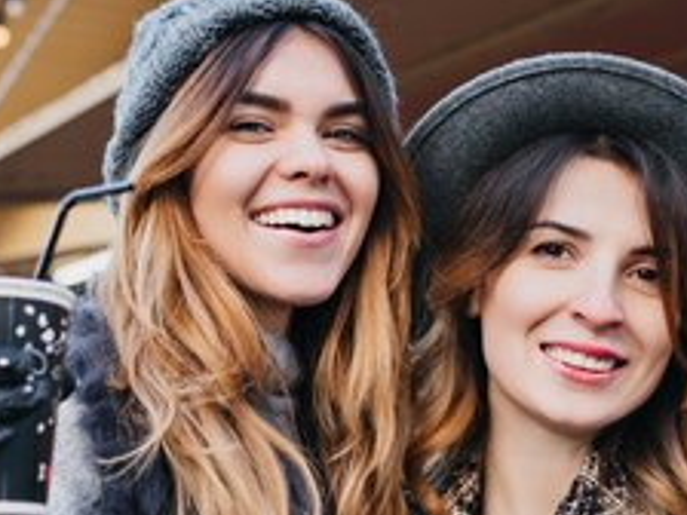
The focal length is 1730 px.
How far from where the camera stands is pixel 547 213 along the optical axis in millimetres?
2082

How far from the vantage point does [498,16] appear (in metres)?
4.82

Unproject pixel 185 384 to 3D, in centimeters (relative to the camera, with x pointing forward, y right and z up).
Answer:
(183, -17, -14)

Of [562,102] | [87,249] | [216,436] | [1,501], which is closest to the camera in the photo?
[1,501]

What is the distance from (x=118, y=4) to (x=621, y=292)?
7.24 metres

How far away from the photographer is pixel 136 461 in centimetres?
173

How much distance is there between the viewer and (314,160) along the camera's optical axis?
199 centimetres

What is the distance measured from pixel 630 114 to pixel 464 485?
1.61 ft

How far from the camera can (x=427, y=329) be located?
2.29m

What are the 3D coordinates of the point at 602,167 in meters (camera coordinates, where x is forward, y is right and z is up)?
(2.09, 0.31, 0.11)

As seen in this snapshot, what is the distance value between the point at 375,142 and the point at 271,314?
0.24m

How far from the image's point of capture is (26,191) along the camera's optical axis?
6.64 m

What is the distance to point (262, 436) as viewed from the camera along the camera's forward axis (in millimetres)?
1869

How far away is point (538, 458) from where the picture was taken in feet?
6.89

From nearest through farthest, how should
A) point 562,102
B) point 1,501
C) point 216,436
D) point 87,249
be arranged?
point 1,501 → point 216,436 → point 562,102 → point 87,249

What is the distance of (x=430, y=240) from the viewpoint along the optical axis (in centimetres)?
228

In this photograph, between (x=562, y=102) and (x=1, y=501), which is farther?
(x=562, y=102)

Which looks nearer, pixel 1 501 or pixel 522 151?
pixel 1 501

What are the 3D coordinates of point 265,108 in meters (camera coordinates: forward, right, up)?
(2.01, -0.09, 0.17)

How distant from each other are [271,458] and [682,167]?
25.3 inches

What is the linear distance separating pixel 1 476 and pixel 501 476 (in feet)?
3.02

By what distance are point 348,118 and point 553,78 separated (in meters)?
0.26

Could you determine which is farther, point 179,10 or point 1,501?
point 179,10
